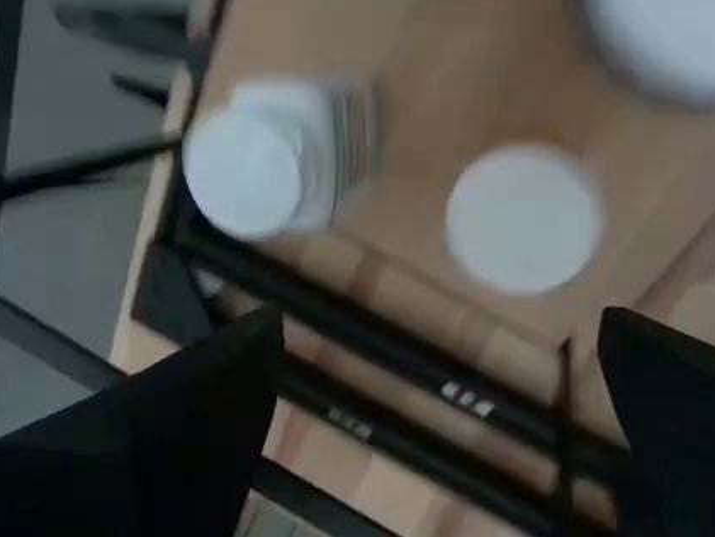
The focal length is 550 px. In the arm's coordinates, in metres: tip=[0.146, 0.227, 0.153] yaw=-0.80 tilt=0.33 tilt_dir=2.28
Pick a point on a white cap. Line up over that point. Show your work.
White cap: at (525, 216)
Spot straight below the gripper: (501, 246)
Offset right in the image ≈ 0.006 m
Offset up in the image ≈ 0.009 m
Image right, in the arm's axes = (cos(yaw), sin(yaw)) = (cos(-0.80), sin(-0.80)) = (0.697, -0.717)
Image up, in the arm's axes = (-sin(yaw), cos(yaw)) = (0.717, 0.697)
Move = offset right × image right + offset up × image up = 0.006 × (0.697, -0.717) + 0.009 × (0.717, 0.697) = (0.011, 0.002) m
Target = tip + move = (0.146, 0.227) + (0.011, 0.002) = (0.157, 0.229) m
Length of the move = √(0.011² + 0.002²) = 0.011 m
Lined up to begin with (within 0.02 m)? 0.011 < 0.02, so yes
